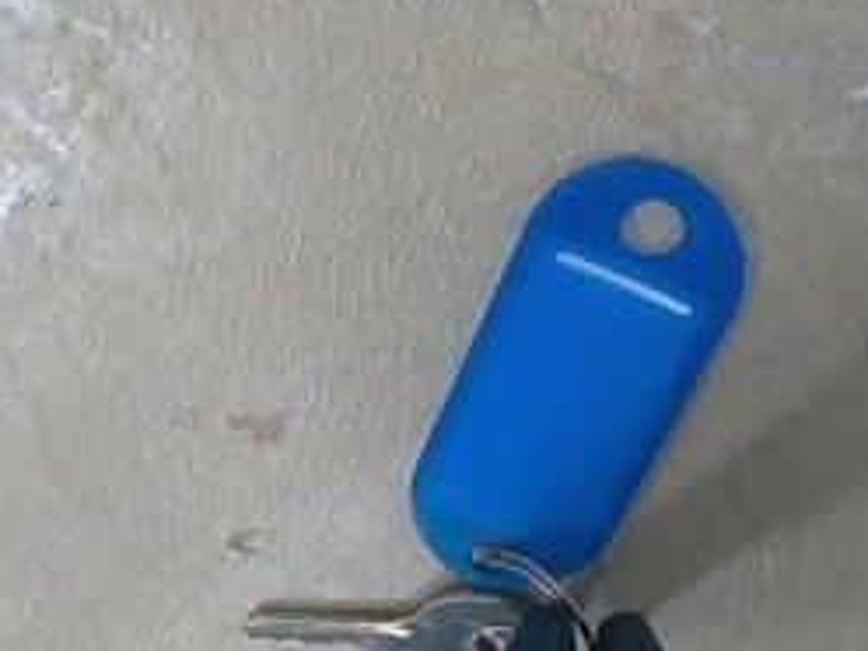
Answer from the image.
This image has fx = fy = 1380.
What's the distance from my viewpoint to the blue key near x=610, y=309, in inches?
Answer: Around 5.1 inches.
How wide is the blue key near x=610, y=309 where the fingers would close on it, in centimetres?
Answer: Somewhere near 2.2 centimetres.
